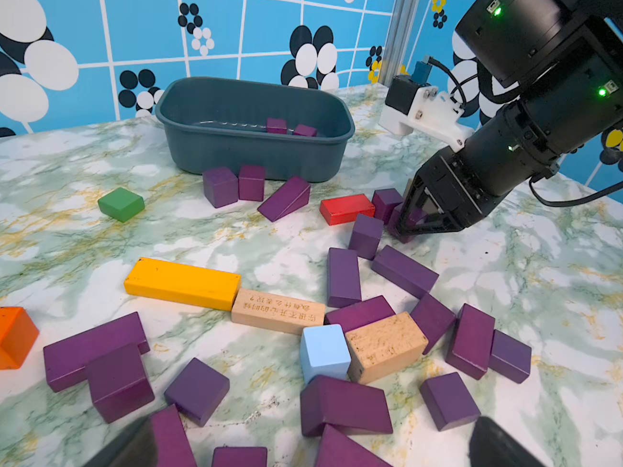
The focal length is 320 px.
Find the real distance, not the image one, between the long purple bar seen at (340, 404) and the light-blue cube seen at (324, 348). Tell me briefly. It comes to 3.6 centimetres.
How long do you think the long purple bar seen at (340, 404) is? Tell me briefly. Best guess, 6.3 centimetres.
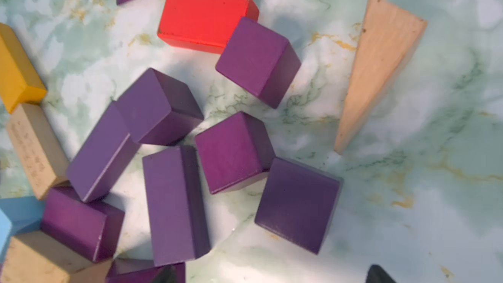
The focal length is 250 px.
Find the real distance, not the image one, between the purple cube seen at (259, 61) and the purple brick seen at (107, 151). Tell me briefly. It comes to 11.7 centimetres.
